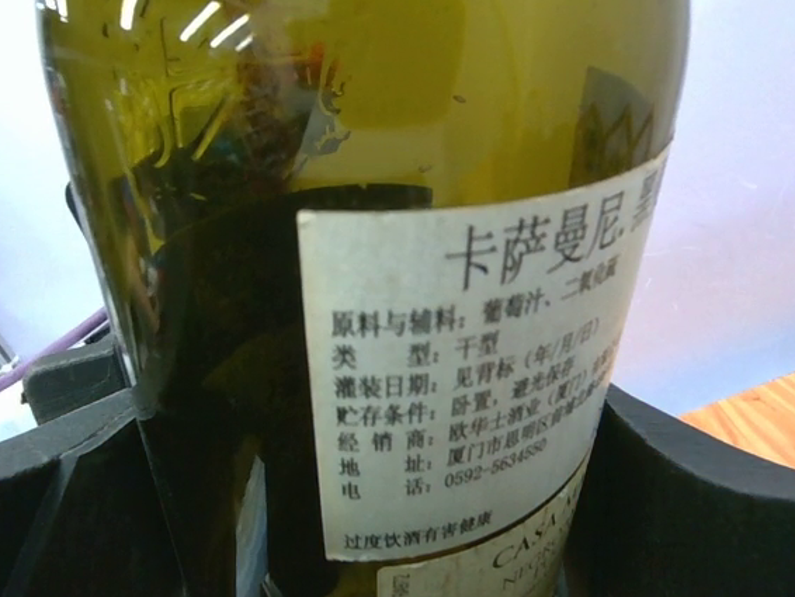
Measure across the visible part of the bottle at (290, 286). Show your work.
Real size ≈ 6.9 cm
Edge pixels: (104, 286), (632, 286)
Size in the image = 632 − 104 = 528 px
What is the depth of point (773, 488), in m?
0.065
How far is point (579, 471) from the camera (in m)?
0.092
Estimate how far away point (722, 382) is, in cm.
72.9
